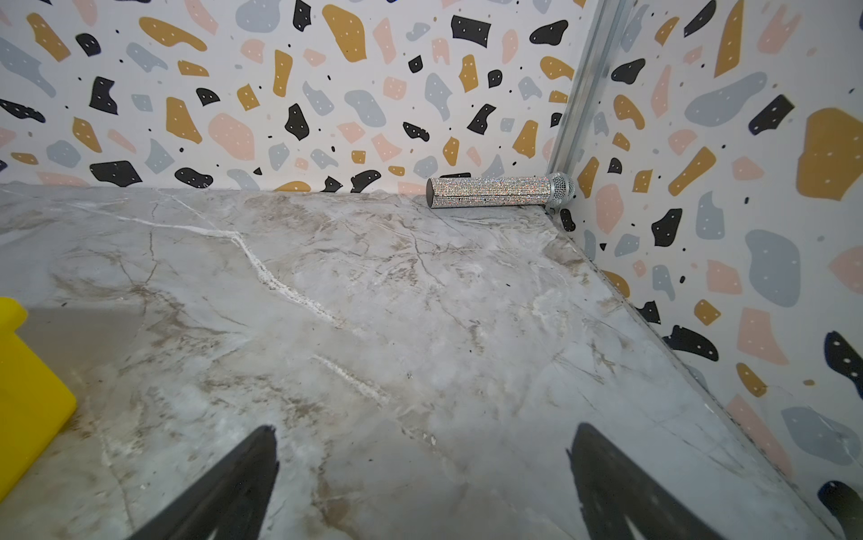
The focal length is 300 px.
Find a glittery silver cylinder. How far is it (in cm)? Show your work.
Location: (549, 190)
Edge pixels: (426, 190), (574, 190)
Apparent span = 574 - 426 = 148 px
Real span ~ 22.2 cm
Distance from the camera = focal length * real span / apparent span = 300 * 22.2 / 148 = 45.0 cm
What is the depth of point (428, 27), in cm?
38.6
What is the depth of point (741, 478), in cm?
18.8
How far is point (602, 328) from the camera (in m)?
0.278
